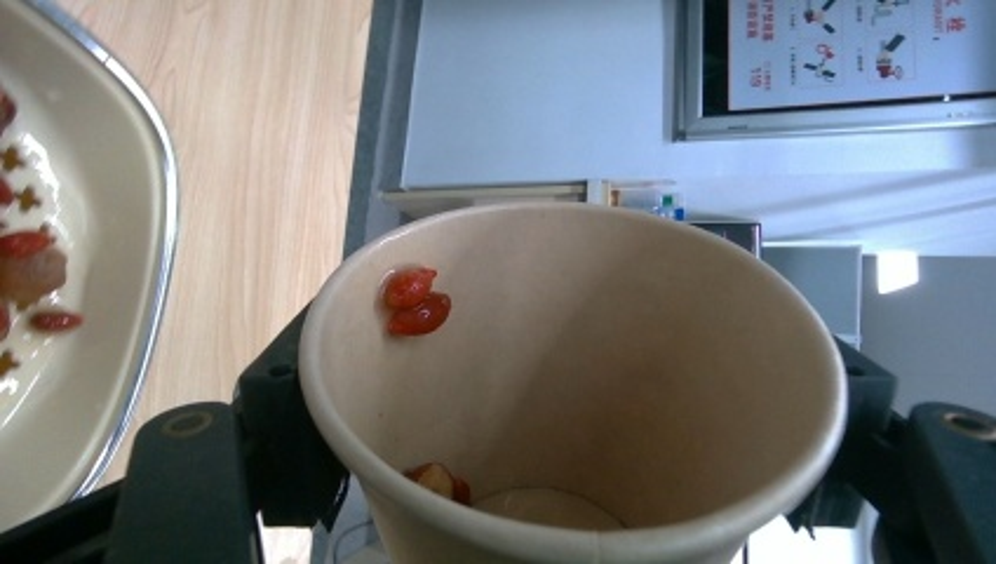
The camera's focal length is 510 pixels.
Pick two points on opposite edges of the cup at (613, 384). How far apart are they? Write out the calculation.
True size ~ 7.0 cm
Edges: (304, 384), (844, 384)
Apparent size = 844 - 304 = 540 px
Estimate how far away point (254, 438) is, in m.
0.070
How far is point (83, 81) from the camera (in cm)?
13.9
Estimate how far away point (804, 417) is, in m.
0.069
